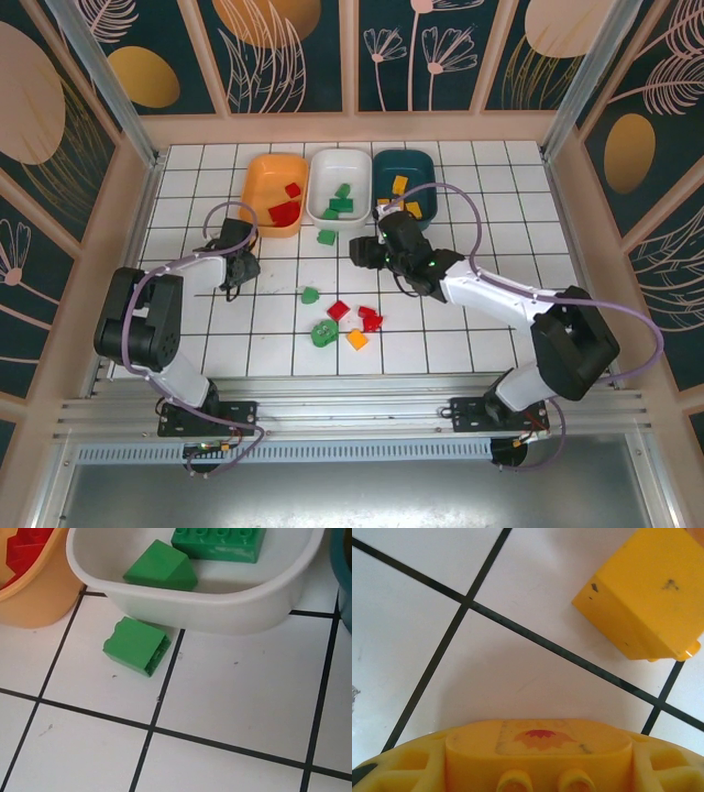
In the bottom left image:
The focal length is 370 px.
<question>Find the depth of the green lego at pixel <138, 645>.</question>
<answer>The depth of the green lego at pixel <138, 645> is 26.5 centimetres.</answer>
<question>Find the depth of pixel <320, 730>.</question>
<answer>The depth of pixel <320, 730> is 22.3 centimetres.</answer>
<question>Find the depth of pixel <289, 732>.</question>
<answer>The depth of pixel <289, 732> is 22.7 centimetres.</answer>
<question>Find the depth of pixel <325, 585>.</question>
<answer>The depth of pixel <325, 585> is 26.2 centimetres.</answer>
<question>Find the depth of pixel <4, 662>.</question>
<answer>The depth of pixel <4, 662> is 31.3 centimetres.</answer>
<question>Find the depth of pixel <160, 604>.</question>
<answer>The depth of pixel <160, 604> is 23.3 centimetres.</answer>
